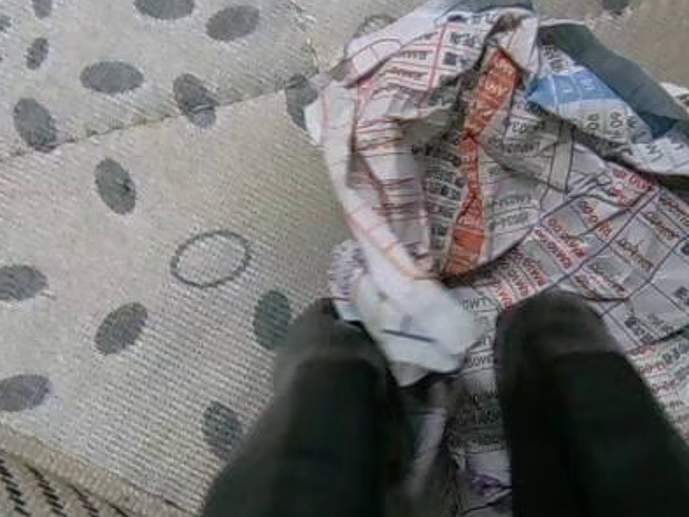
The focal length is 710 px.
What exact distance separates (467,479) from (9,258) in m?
0.07

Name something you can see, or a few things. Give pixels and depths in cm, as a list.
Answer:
- crumpled paper (579,216): 10.1 cm

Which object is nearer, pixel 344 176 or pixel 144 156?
pixel 344 176

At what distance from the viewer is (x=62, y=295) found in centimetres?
10.5

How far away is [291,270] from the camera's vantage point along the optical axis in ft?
0.35

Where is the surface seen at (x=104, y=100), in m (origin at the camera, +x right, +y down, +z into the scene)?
(-0.037, -0.024, 0.113)

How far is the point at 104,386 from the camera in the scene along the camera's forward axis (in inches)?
3.97

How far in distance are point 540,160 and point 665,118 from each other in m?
0.02

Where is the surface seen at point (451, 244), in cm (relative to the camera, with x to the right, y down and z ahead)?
(1.4, -0.2, 9.5)

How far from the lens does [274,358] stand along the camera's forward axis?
0.296ft

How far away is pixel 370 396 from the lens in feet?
0.25

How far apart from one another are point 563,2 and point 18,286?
0.325 feet

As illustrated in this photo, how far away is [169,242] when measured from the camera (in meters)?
0.11

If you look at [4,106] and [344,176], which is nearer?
[344,176]

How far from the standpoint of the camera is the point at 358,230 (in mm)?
86

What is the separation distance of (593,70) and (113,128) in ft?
0.24

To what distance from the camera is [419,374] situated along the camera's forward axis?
7.8 centimetres
